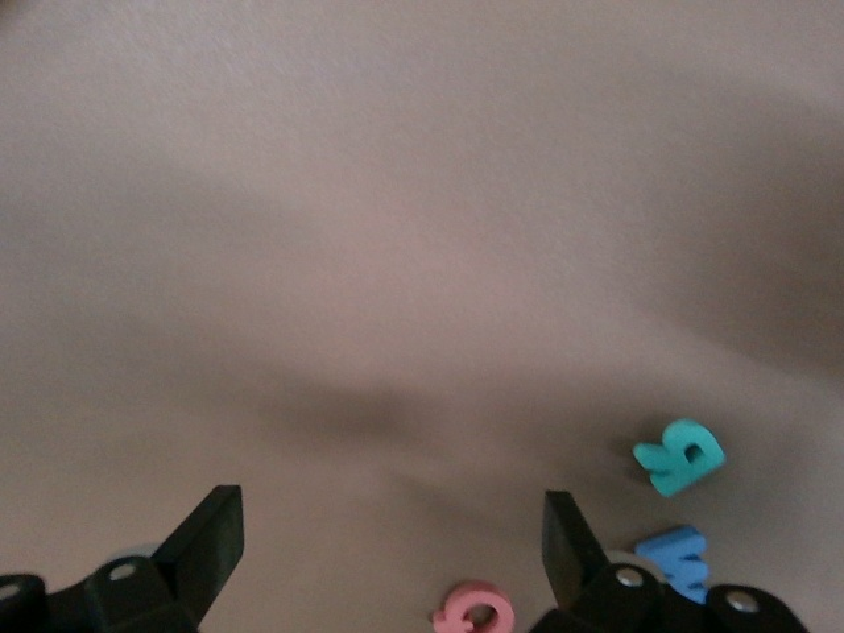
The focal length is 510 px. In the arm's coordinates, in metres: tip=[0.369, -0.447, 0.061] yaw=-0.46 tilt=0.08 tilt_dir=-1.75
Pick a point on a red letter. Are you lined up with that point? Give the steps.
Red letter: at (474, 612)
Where the gripper would land: (399, 433)
Gap right in the picture: about 0.033 m
Gap up in the picture: about -0.096 m
Picture right, in the arm's axes = (cos(yaw), sin(yaw)) = (cos(-0.46), sin(-0.46)) = (0.896, -0.444)
Picture up, in the arm's axes = (-sin(yaw), cos(yaw)) = (0.444, 0.896)
Move = gap right * picture right + gap up * picture up = 0.033 * (0.896, -0.444) + (-0.096) * (0.444, 0.896) = (-0.013, -0.101) m
Goal = tip + move = (0.369, -0.447) + (-0.013, -0.101) = (0.356, -0.548) m
Distance to move = sqrt((-0.013)^2 + (-0.101)^2) = 0.102 m
Lined up (within 0.02 m)? 0.102 >= 0.02, so no
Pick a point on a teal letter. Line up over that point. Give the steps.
Teal letter: at (681, 458)
Where the gripper would land: (399, 433)
Gap right in the picture: about 0.128 m
Gap up in the picture: about -0.015 m
Picture right, in the arm's axes = (cos(yaw), sin(yaw)) = (cos(-0.46), sin(-0.46)) = (0.896, -0.444)
Picture up, in the arm's axes = (-sin(yaw), cos(yaw)) = (0.444, 0.896)
Move = gap right * picture right + gap up * picture up = 0.128 * (0.896, -0.444) + (-0.015) * (0.444, 0.896) = (0.108, -0.070) m
Goal = tip + move = (0.369, -0.447) + (0.108, -0.070) = (0.477, -0.517) m
Distance to move = sqrt(0.108^2 + (-0.070)^2) = 0.129 m
Lined up before the move (within 0.02 m)? 0.129 >= 0.02, so no
